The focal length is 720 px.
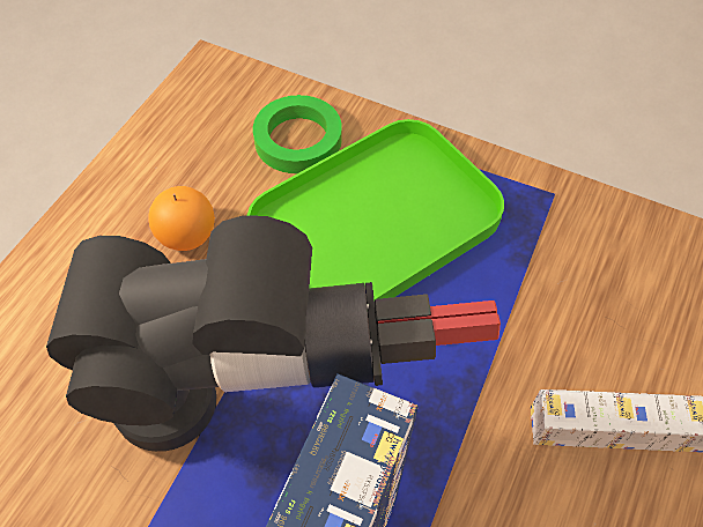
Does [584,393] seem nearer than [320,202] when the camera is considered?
Yes

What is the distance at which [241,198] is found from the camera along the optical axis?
886 mm

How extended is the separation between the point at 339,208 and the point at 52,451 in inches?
16.39

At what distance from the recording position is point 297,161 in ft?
2.912

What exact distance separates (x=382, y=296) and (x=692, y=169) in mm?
1401

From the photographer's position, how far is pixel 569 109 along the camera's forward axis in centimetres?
198.6

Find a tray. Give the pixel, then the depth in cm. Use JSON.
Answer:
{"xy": [387, 208], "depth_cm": 87.1}

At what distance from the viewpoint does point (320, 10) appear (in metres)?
2.204

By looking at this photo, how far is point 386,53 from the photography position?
2.102 meters

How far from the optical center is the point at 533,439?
721mm

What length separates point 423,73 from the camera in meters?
2.059

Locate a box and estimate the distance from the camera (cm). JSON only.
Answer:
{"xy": [637, 421], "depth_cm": 68.5}

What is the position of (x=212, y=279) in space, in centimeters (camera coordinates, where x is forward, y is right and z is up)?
(51.0, -10.0, -1.1)

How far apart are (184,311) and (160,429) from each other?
0.217m

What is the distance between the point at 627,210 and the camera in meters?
0.879

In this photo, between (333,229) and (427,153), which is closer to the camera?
(333,229)

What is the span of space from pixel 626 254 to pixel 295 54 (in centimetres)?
146.9

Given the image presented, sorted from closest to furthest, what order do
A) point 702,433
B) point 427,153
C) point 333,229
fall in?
point 702,433 < point 333,229 < point 427,153

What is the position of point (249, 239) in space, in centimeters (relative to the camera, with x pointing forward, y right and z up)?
(51.8, -7.4, 1.7)
